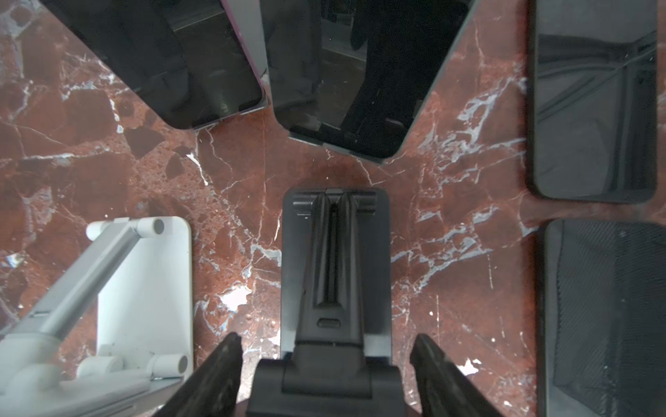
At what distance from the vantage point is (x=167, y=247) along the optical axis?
0.161 m

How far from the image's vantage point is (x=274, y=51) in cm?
9.8

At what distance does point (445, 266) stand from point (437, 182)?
0.171 feet

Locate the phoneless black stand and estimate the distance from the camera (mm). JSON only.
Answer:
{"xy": [335, 270], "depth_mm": 105}

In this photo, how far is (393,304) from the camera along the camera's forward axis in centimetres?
15.4

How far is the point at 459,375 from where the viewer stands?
6.9cm

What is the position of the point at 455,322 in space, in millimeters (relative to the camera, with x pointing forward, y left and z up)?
(151, -85, -67)

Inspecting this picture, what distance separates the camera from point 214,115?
0.165m

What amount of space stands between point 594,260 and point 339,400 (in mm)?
176

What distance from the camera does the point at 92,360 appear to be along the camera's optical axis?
0.153 m

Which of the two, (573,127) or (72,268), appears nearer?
(72,268)

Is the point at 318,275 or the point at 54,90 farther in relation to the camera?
the point at 54,90

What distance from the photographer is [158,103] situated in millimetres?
147

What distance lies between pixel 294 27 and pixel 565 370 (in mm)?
224

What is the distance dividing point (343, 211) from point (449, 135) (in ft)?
0.321

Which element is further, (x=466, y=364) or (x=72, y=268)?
(x=466, y=364)

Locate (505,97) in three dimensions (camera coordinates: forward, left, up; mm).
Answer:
(161, -125, 72)

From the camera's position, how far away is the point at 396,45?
8.2 centimetres
